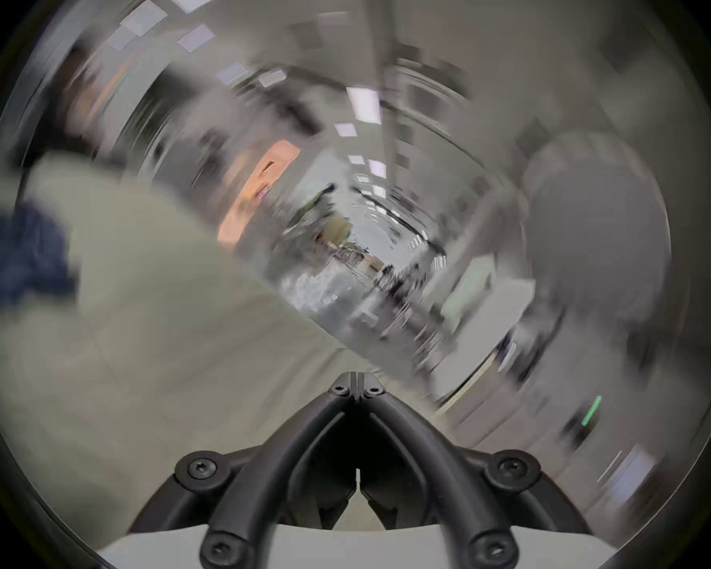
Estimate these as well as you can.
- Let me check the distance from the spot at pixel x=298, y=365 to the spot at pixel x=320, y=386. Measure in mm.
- 94 mm.
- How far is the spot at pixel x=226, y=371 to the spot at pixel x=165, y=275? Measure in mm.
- 311 mm.
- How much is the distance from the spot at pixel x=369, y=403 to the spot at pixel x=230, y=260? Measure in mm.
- 969 mm.
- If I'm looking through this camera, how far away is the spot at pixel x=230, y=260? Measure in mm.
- 871 mm.
